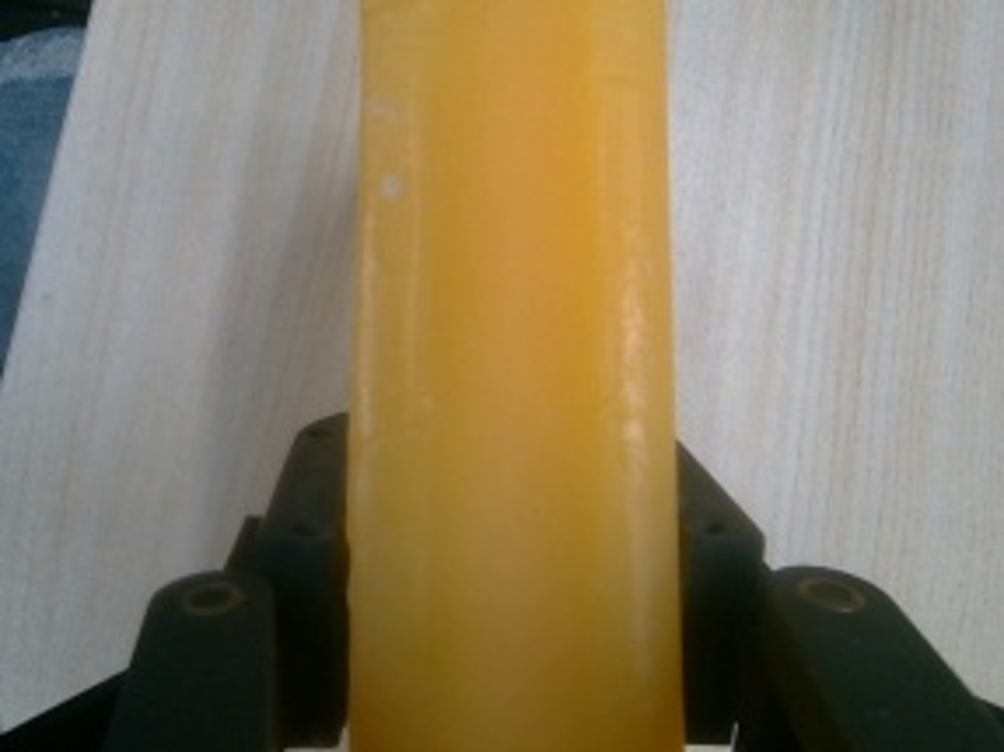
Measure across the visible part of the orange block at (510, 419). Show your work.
True span ≈ 3.1 cm
Edges: (351, 419), (673, 419)
Span in pixels = 673 - 351 = 322 px
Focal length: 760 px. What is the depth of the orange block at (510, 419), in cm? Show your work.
Distance from the camera = focal length · true span / span in pixels = 760 · 3.1 / 322 = 7.3 cm
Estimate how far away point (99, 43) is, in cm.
13.2
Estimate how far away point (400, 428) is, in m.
0.073
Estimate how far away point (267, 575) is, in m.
0.076
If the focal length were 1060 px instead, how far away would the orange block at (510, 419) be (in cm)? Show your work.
Distance from the camera = focal length · true span / span in pixels = 1060 · 3.1 / 322 = 10.2 cm
